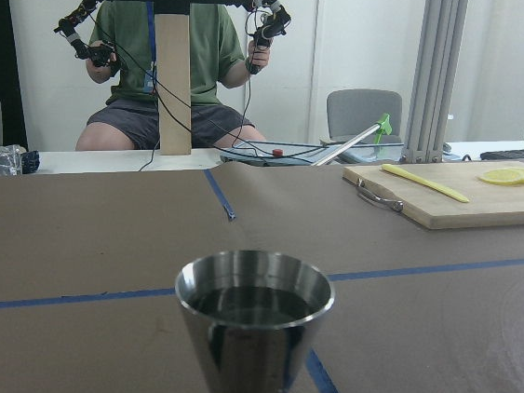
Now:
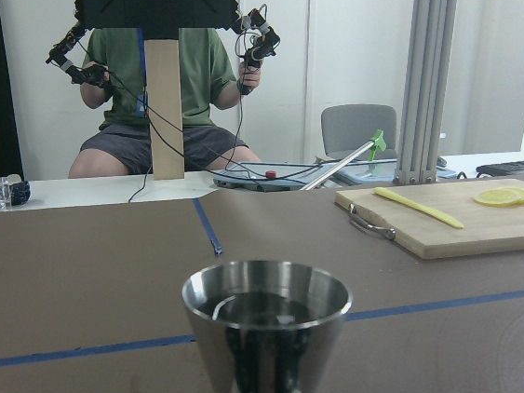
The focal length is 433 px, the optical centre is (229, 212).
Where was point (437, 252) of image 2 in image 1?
[443, 223]
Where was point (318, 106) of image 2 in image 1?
[324, 90]
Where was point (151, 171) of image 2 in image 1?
[158, 147]
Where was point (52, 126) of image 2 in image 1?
[57, 100]
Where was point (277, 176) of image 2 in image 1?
[284, 154]
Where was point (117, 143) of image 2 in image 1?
[124, 118]
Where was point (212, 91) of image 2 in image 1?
[220, 69]
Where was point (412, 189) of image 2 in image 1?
[419, 167]
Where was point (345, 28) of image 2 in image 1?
[355, 11]
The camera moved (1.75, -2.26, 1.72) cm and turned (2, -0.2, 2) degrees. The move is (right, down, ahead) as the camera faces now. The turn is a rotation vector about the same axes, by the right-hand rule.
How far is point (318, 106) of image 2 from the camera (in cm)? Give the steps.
Match in image 1: (324, 90)
Lens distortion: small
Without the rotation = (324, 90) rotated by (-2, 0.2, -2) degrees = (321, 103)
Disparity in x = 321 - 318 = 3 px, too small to triangulate
Depth by eye ≈ 272.4 cm
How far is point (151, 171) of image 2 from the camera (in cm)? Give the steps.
Match in image 1: (158, 147)
Lens distortion: small
Without the rotation = (158, 147) rotated by (-2, 0.2, -2) degrees = (158, 165)
Disparity in x = 158 - 151 = 7 px, too small to triangulate
Depth by eye ≈ 142.6 cm
